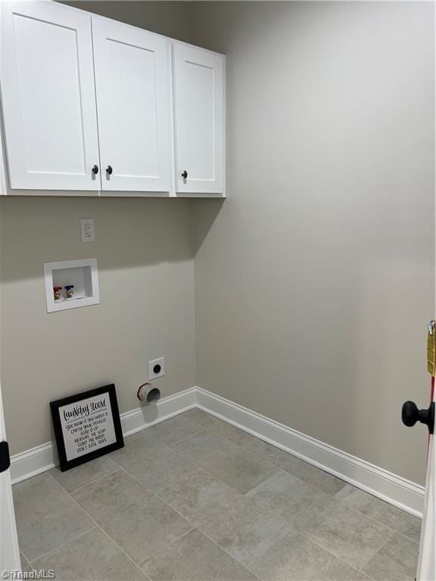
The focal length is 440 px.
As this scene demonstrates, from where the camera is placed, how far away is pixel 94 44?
6.42 feet

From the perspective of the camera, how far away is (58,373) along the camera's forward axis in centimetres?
241

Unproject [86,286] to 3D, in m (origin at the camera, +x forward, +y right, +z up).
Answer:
(2.50, -0.75, 0.02)

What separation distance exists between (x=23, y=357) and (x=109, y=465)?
76 cm

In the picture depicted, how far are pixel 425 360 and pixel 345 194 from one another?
84 centimetres

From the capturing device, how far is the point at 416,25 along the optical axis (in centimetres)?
175

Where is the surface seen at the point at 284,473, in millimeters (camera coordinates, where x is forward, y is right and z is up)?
(2346, 356, -983)

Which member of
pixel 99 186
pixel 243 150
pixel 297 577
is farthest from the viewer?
pixel 243 150

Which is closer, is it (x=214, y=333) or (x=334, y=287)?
(x=334, y=287)

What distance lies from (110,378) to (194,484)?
81cm

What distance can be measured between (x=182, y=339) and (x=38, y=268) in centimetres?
112

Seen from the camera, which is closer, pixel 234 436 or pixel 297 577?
pixel 297 577

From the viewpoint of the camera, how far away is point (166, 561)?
1777 millimetres

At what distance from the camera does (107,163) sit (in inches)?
82.0

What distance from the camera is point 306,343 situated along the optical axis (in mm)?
2379

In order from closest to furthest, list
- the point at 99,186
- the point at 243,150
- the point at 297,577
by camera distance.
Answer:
the point at 297,577 → the point at 99,186 → the point at 243,150

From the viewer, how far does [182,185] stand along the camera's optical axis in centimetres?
241

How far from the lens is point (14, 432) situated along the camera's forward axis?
227 centimetres

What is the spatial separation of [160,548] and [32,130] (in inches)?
72.5

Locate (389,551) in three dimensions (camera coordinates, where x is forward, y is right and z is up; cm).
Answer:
(182, 71, -109)

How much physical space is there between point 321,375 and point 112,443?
1282mm

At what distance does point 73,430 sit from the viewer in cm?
242
